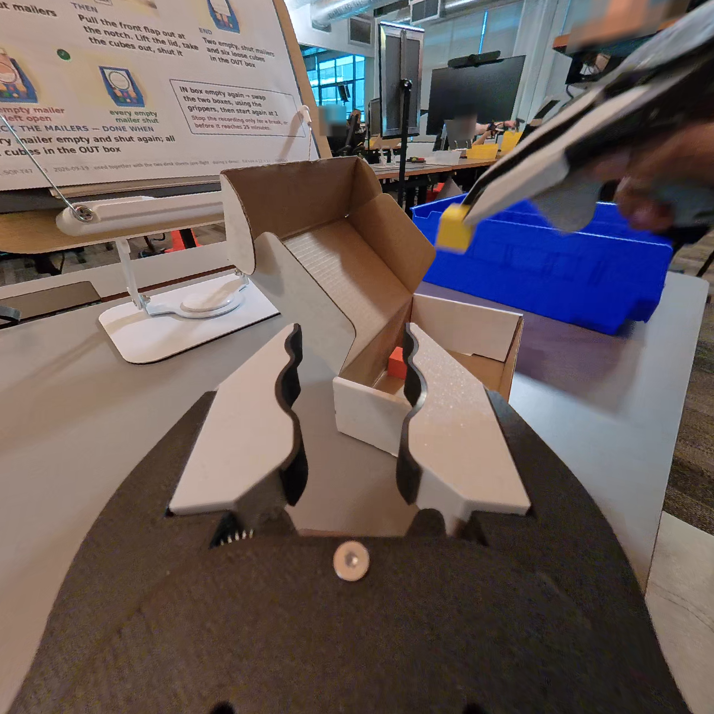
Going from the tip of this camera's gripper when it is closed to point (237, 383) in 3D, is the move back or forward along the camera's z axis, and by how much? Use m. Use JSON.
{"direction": "back", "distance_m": 0.057}

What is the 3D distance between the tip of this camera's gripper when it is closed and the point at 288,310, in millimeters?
58

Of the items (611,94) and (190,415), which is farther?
(611,94)

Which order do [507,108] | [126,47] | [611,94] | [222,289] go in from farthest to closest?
[507,108], [222,289], [126,47], [611,94]

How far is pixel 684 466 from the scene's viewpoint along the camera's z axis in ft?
3.332

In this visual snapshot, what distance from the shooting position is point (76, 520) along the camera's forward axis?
0.177 meters

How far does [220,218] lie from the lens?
0.926 feet

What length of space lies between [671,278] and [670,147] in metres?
0.451

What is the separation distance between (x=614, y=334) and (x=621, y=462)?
0.197 m

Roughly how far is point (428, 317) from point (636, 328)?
0.259 metres

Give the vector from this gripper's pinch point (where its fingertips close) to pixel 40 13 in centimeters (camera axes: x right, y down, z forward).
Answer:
(-21.2, -21.5, 4.8)

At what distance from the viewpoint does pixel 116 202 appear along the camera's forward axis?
8.58 inches

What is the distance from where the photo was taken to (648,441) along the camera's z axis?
221 millimetres

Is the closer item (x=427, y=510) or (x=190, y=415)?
(x=427, y=510)

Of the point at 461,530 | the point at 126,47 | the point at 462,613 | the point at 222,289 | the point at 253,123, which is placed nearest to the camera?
the point at 462,613

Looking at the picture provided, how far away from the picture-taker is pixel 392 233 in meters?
0.278

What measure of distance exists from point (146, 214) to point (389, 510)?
0.278 m

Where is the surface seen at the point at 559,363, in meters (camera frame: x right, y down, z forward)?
(0.201, 0.006, 0.298)

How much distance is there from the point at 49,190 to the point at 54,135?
3.8 centimetres

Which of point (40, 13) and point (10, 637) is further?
point (40, 13)

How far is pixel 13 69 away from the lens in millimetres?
193

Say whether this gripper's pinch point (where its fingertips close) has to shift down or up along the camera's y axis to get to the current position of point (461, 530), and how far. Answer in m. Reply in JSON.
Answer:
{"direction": "down", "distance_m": 0.052}

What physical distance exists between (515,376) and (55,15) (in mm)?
443

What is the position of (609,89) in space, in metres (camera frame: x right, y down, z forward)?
(0.155, -0.164, 0.184)

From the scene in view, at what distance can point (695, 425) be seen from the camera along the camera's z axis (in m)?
1.153

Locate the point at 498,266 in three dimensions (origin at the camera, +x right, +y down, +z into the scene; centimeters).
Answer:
(17.9, -11.5, 37.8)

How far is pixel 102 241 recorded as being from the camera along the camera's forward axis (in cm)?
23.5
